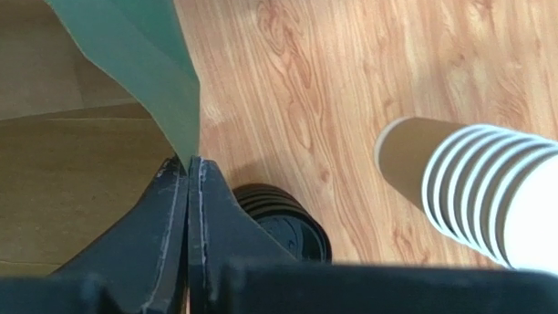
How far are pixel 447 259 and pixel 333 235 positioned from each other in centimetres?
12.7

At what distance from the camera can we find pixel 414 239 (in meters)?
0.58

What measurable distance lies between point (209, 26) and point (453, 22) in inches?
8.69

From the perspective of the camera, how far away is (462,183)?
41.8 cm

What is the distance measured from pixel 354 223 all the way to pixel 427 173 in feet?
0.38

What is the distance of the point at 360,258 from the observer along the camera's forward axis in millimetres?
563

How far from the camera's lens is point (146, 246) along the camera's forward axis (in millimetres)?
87

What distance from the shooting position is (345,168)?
1.737 ft

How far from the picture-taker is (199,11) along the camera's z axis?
0.44 meters

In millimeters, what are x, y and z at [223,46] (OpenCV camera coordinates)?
(-44, -87, 456)

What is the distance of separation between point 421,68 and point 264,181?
169 mm

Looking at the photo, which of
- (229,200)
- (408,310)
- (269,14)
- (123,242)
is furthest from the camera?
(269,14)

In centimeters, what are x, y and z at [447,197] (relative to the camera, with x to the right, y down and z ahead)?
(11.3, 2.7, 43.0)

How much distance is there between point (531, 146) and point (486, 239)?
66 millimetres

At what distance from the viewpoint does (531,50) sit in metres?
0.57

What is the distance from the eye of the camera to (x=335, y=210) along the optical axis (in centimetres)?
53.8

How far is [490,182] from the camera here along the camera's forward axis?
0.40 metres

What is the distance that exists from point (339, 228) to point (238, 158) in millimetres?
120

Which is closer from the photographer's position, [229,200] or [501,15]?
[229,200]

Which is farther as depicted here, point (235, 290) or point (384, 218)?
point (384, 218)

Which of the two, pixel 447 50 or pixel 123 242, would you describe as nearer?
pixel 123 242

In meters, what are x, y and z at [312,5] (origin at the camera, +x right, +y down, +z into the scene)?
(0.026, -0.122, 0.476)

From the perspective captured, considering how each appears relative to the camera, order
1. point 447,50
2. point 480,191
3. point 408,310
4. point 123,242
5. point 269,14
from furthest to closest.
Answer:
point 447,50 > point 269,14 > point 480,191 > point 123,242 > point 408,310
